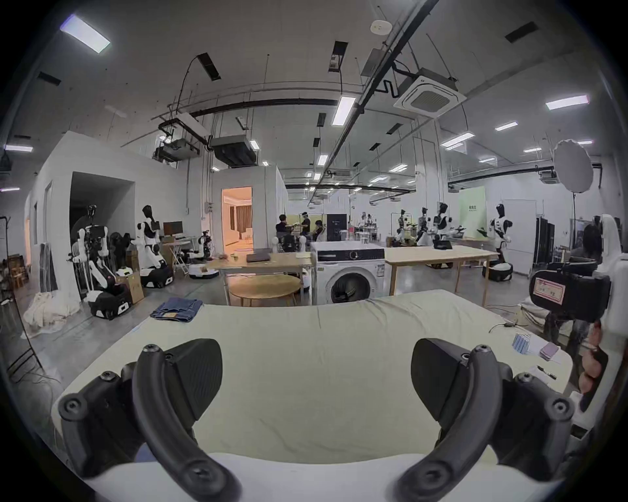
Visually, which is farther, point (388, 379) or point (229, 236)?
point (229, 236)

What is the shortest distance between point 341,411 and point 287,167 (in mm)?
8801

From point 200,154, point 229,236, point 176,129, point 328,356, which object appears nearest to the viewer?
point 328,356

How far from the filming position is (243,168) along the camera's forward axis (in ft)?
18.767

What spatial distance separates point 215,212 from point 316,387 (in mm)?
6564

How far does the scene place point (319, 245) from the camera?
1.659 meters

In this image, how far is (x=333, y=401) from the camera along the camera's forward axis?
411mm

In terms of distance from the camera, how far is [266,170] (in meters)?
5.866

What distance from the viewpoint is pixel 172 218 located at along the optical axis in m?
4.422

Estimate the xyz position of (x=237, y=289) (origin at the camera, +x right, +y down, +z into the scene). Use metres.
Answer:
(-0.765, 0.379, 1.725)

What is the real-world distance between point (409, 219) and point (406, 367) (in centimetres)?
692.4

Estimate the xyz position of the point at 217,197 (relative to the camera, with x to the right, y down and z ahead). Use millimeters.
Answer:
(-3363, -1882, 5707)

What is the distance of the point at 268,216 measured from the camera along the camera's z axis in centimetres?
612.2

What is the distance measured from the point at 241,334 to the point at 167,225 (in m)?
4.976

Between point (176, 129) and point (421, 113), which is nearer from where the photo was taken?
point (421, 113)

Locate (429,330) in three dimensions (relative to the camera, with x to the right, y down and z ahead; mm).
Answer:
(533, 366, 706)

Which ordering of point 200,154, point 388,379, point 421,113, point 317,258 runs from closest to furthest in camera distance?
point 388,379
point 317,258
point 421,113
point 200,154

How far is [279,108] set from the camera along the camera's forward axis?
514.3 centimetres

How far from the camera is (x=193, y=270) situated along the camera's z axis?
3.265 meters

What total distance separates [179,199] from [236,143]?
2526 mm

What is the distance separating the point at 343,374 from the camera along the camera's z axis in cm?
52.2

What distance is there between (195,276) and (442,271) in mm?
5322
